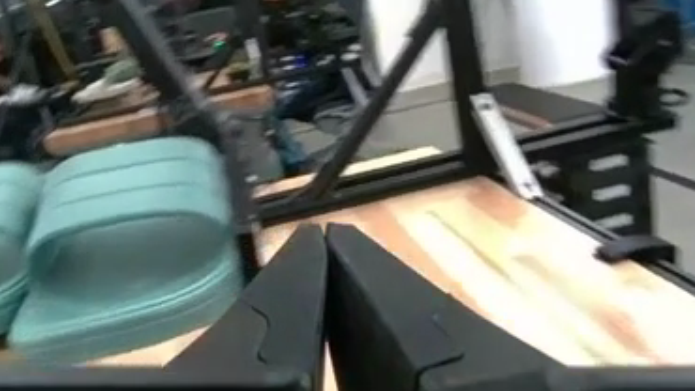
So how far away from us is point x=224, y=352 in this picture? 6.1 cm
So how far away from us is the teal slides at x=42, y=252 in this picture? 25.2 cm
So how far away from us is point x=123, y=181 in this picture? 28.2 cm
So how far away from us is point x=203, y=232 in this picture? 26.9 cm
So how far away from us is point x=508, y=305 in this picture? 53.3 cm
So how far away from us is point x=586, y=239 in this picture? 62.3 cm
